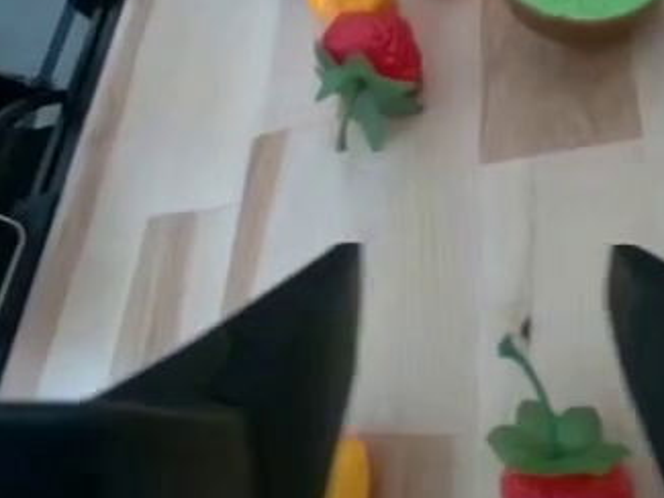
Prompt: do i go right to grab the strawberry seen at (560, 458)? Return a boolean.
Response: true

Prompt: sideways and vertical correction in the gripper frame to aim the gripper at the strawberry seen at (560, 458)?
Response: 0.7 inches right, 1.9 inches down

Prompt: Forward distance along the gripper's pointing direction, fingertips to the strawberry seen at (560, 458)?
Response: 0.3 inches

